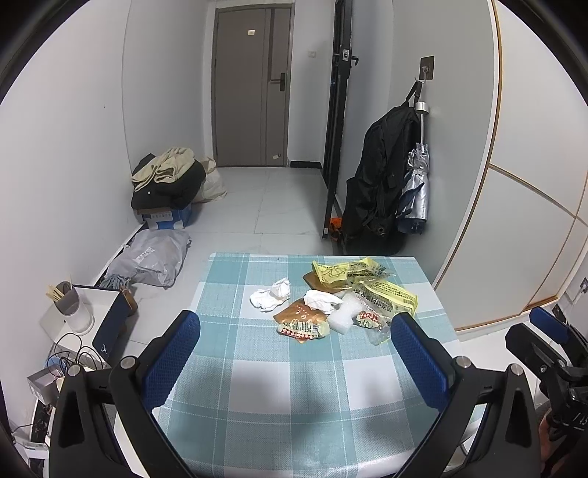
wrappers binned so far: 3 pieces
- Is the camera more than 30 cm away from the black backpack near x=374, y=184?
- yes
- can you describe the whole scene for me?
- it's a narrow white room with a table in the middle under a checked cover, with some crumpled wrappers and white tissue-like bits on it. a backpack and a folded umbrella hang on the right, and there are bags and a pile of cloth on the left. a closed door is at the far end, and black gripper parts show at the edges of the view.
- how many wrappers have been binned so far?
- 3 pieces
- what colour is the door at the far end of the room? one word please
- grey
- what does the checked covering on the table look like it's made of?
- cloth or thin plastic
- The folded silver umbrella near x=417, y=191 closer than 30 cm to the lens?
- no
